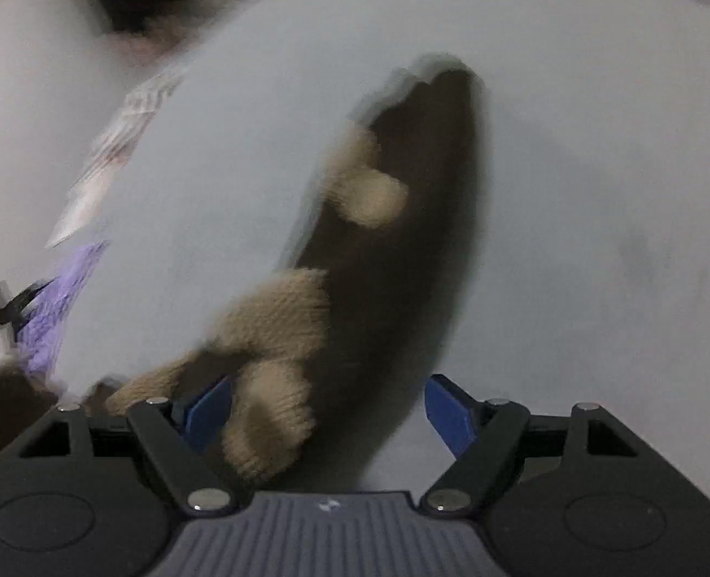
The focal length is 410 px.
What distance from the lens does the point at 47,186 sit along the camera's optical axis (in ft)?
5.150

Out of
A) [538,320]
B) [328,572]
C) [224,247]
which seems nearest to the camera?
[328,572]

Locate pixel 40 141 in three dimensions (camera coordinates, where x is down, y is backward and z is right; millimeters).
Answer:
(-758, -1530, -1601)

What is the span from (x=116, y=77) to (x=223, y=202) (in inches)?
94.40

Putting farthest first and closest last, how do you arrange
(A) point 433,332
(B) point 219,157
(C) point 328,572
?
(B) point 219,157, (A) point 433,332, (C) point 328,572

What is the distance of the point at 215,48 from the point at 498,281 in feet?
2.902

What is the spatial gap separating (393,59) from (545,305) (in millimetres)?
250

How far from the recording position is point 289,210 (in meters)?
0.276

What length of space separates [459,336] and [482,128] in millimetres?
122

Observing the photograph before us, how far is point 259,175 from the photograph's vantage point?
0.326 meters

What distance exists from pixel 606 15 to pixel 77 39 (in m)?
2.673

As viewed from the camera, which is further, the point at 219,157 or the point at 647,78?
the point at 219,157

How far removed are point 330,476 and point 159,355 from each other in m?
0.199

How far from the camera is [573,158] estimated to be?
168mm

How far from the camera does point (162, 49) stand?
1.944 m

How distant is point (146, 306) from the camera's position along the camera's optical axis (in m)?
0.340

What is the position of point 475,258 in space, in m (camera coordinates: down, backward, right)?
(-0.013, -0.177, 0.054)

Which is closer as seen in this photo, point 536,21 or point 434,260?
point 434,260

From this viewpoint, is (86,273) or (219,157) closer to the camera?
(219,157)

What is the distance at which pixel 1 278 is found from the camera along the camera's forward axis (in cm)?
133.8

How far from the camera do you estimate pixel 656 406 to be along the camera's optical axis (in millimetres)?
106

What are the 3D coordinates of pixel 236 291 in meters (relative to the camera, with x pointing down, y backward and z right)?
(0.002, -0.267, -0.080)

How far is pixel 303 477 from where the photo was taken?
5.99 inches
